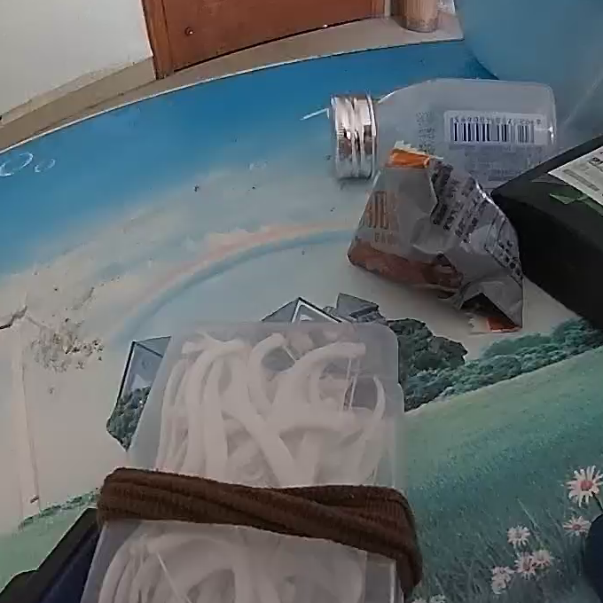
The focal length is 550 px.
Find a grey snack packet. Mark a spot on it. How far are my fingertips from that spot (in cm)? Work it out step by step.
Where the fingertips would meet: at (353, 500), depth ≈ 13.1 cm
Grey snack packet: at (432, 230), depth ≈ 13.0 cm
Ahead = object depth - fingertip depth = 13.0 - 13.1 = -0.1 cm
Right of the fingertips ≈ 1.9 cm
Down from the fingertips ≈ -6.6 cm
Total distance = √(ahead² + right² + down²) = √((-0.1)² + 1.9² + (-6.6)²) = 6.9 cm
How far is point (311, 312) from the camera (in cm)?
15.3
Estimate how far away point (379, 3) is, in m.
1.682
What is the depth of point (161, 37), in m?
1.325
